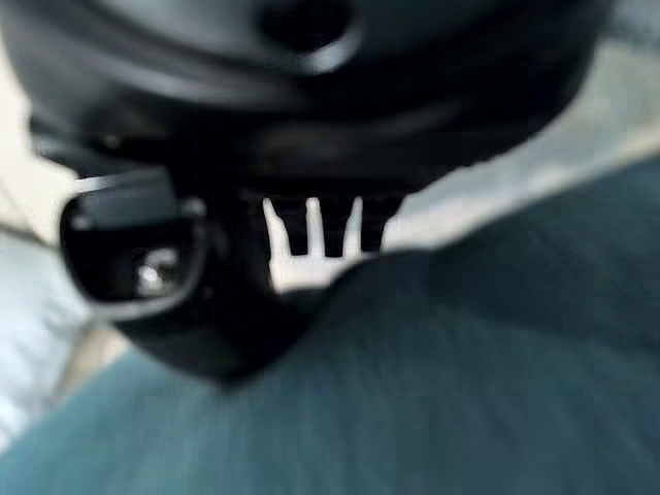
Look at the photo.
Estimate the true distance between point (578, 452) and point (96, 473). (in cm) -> 9.8 cm
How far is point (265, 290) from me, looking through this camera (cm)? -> 7.6 cm
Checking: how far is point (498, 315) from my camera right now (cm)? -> 7.8 cm
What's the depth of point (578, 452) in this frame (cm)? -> 5.4 cm
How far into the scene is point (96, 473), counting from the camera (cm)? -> 6.9 cm
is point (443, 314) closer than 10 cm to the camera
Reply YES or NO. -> YES
